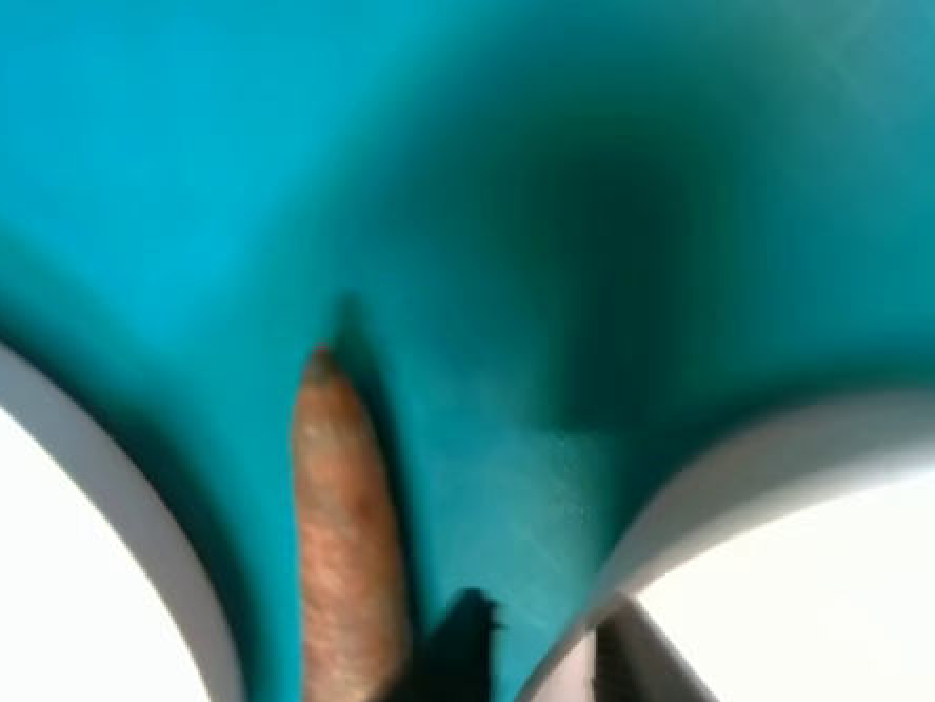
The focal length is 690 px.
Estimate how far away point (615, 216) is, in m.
0.108
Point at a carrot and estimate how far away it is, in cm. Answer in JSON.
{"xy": [359, 629], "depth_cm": 12.0}
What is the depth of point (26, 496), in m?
0.135
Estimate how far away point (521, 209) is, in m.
0.111
